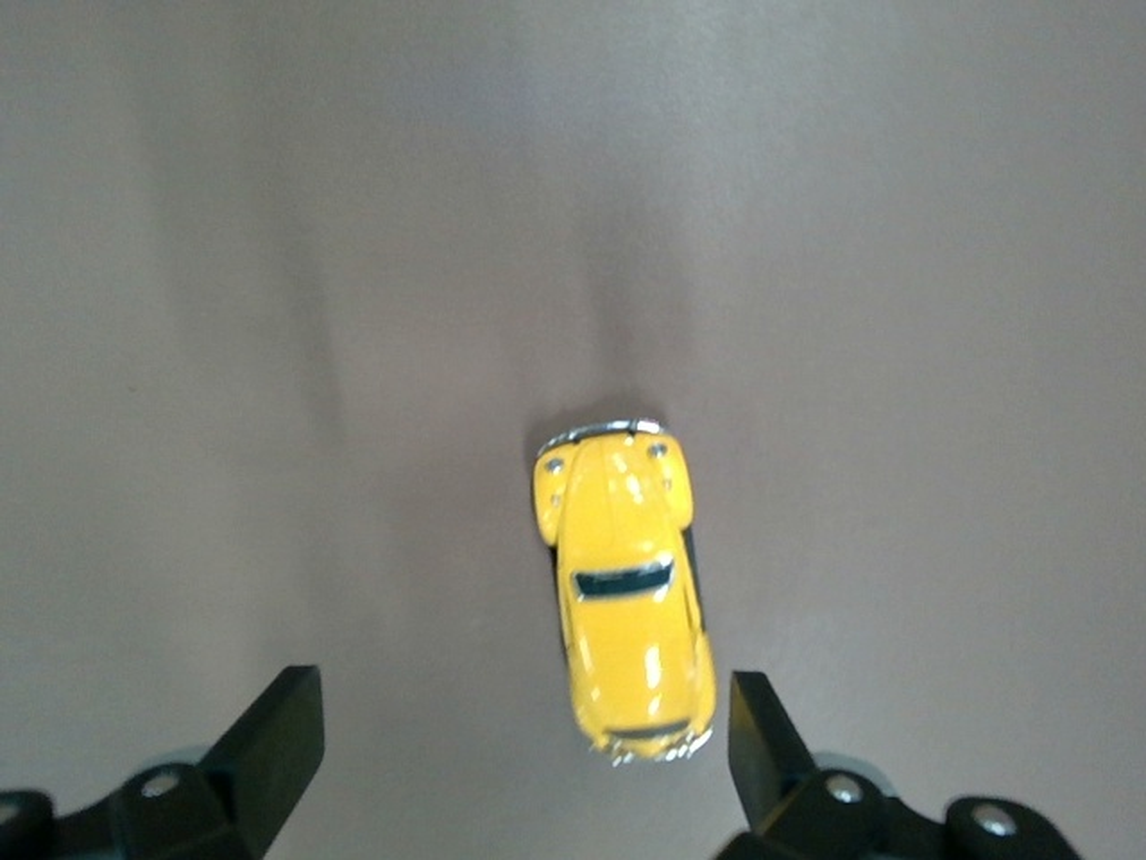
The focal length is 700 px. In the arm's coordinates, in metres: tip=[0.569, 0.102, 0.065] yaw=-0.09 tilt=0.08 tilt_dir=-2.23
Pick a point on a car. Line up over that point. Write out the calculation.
Car: at (622, 592)
Going straight down, the gripper lands at: (551, 576)
Gap right in the picture ≈ 0.022 m
Gap up in the picture ≈ 0.009 m, after correcting for the viewing angle (in raw pixels, the point is below the landing spot)
Picture right, in the arm's axes = (cos(yaw), sin(yaw)) = (cos(-0.09), sin(-0.09)) = (0.996, -0.090)
Picture up, in the arm's axes = (-sin(yaw), cos(yaw)) = (0.090, 0.996)
Move = gap right × picture right + gap up × picture up = 0.022 × (0.996, -0.090) + 0.009 × (0.090, 0.996) = (0.023, 0.007) m
New position = tip + move = (0.569, 0.102) + (0.023, 0.007) = (0.592, 0.109) m
Distance to move = √(0.023² + 0.007²) = 0.024 m
Lined up before the move (within 0.02 m)? 0.024 ≥ 0.02, so no
